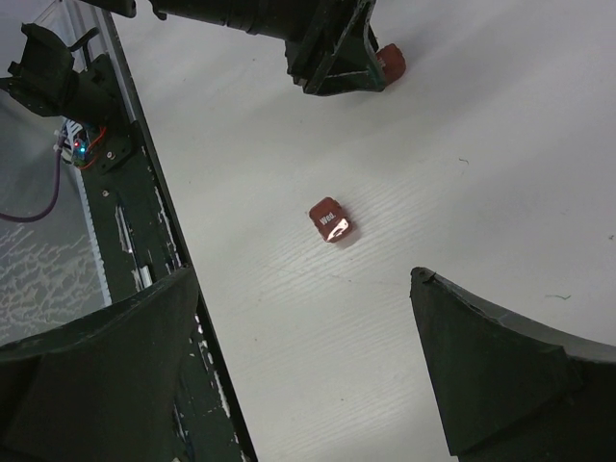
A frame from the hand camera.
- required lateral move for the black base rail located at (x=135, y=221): left
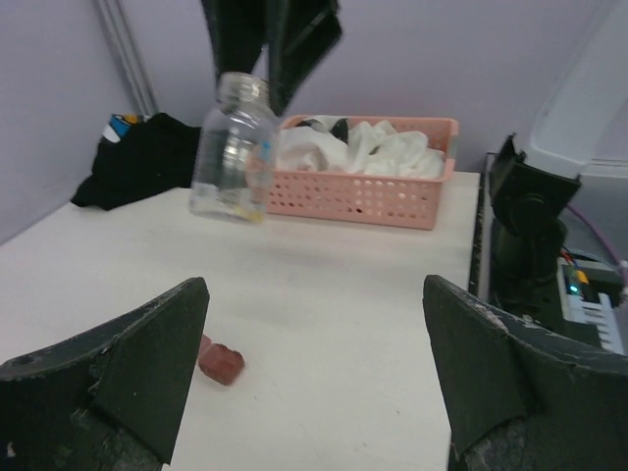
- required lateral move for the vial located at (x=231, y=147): left
